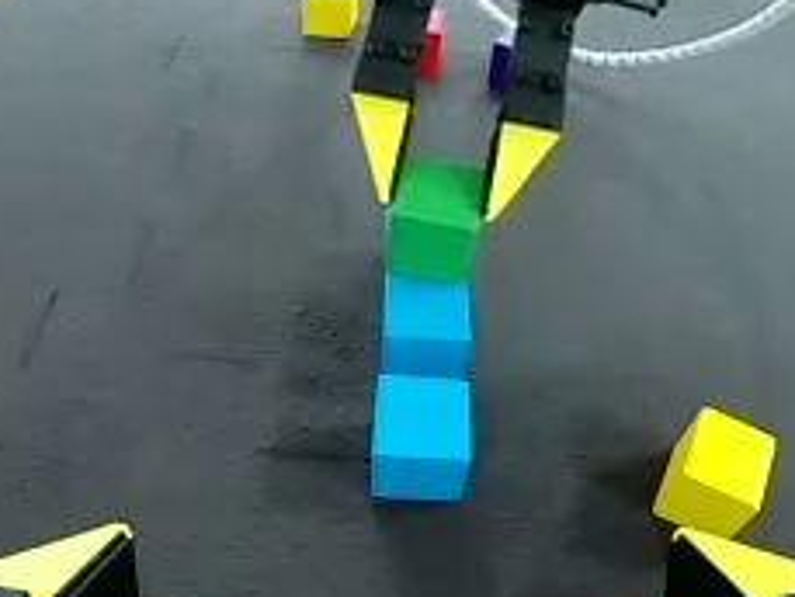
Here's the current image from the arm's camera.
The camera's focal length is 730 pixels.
| the green cube at (439, 196) measured width | 0.03 meters |
| the blue cube at (421, 414) - width | 0.03 meters |
| nearer of the yellow cube at (723, 463) and the green cube at (439, 196) | the yellow cube |
